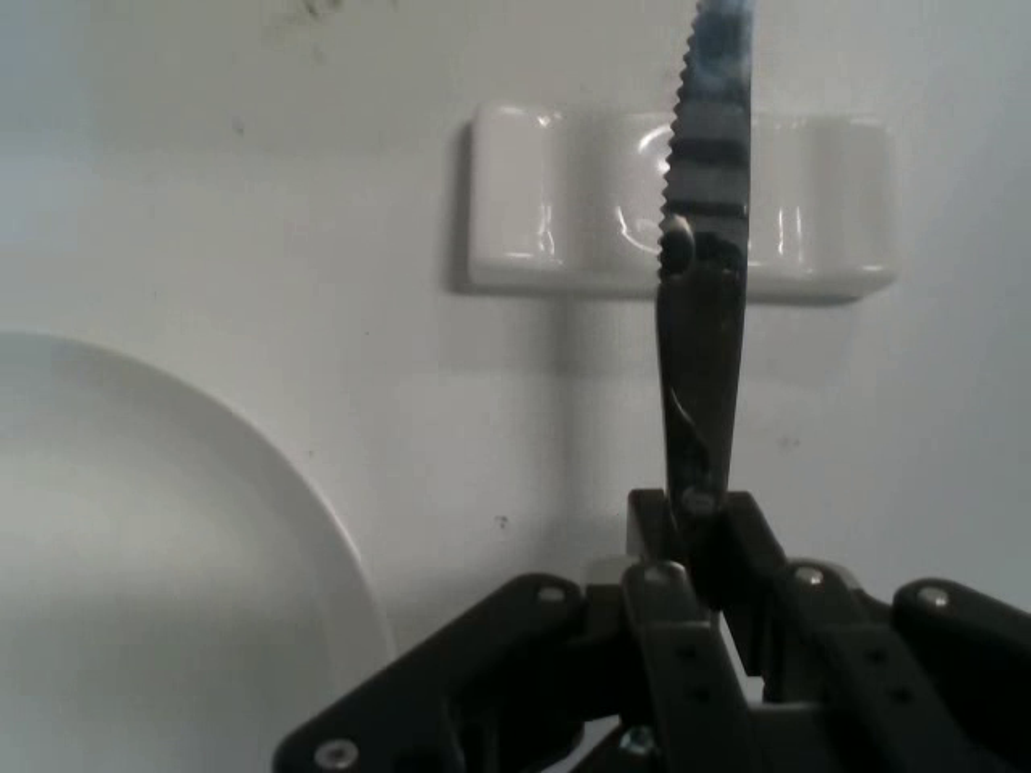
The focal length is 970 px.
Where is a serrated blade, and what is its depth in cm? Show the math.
Location: (703, 258)
Edge pixels: (661, 257), (746, 262)
Span in the image = √((746 - 661)² + (262 - 257)²) = 85 px
Actual span ≈ 1.5 cm
Depth = focal length · actual span / span in the image = 970 · 1.5 / 85 = 17.1 cm
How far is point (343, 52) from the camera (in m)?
0.251
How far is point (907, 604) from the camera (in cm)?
13.4
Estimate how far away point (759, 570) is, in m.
0.146
